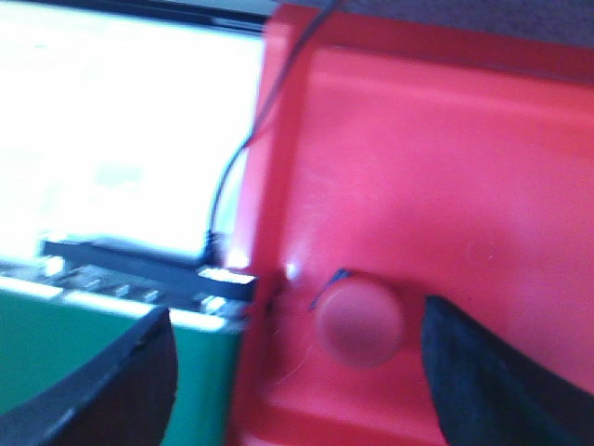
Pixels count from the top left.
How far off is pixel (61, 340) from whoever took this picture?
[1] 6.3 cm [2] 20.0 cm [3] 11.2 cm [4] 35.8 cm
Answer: 2
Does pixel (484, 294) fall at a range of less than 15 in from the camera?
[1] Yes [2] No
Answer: 1
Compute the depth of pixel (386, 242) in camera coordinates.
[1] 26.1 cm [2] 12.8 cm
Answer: 1
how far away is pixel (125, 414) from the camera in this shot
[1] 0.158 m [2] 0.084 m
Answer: 2
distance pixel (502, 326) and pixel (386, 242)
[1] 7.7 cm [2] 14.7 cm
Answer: 1
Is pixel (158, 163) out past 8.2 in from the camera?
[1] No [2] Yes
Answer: 2
